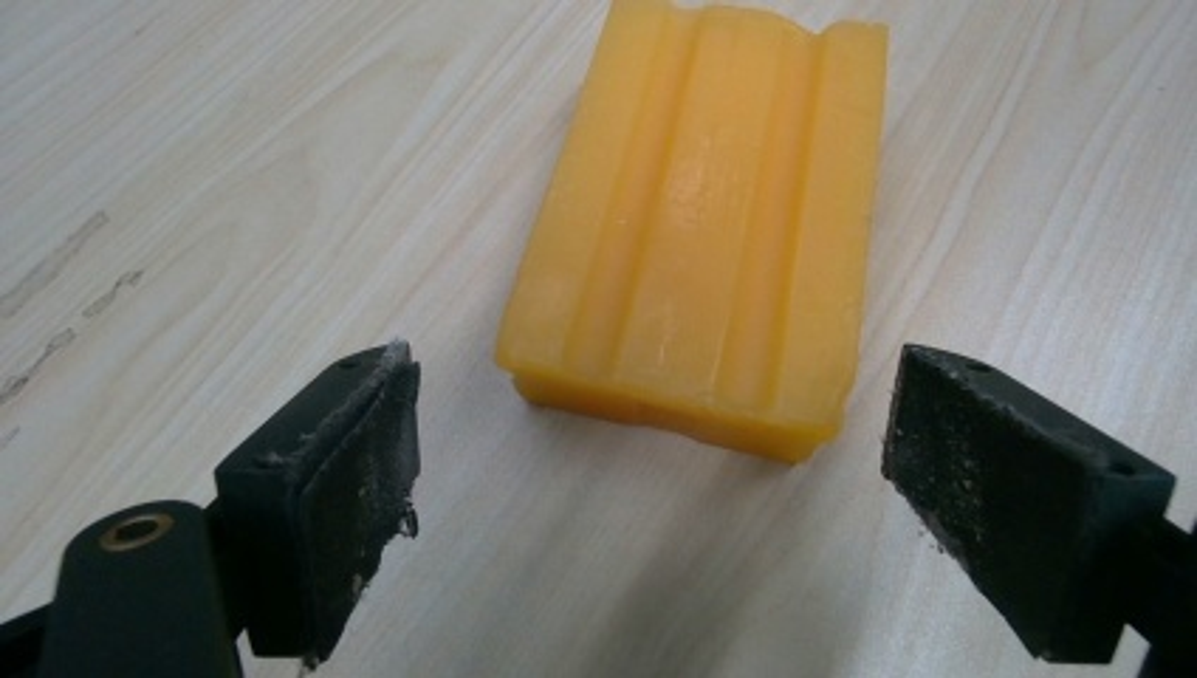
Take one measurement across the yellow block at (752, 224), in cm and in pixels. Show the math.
Real span ≈ 6.9 cm
Opposite edges: (550, 177), (864, 250)
Span in pixels = √((864 - 550)² + (250 - 177)²) = 322 px
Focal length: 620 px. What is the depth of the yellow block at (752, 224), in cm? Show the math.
Distance from the camera = focal length × real span / span in pixels = 620 × 6.9 / 322 = 13.3 cm
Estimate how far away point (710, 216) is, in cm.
13.1
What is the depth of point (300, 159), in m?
0.186
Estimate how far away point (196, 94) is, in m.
0.200
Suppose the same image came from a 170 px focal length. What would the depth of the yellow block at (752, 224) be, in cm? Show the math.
Distance from the camera = focal length × real span / span in pixels = 170 × 6.9 / 322 = 3.6 cm
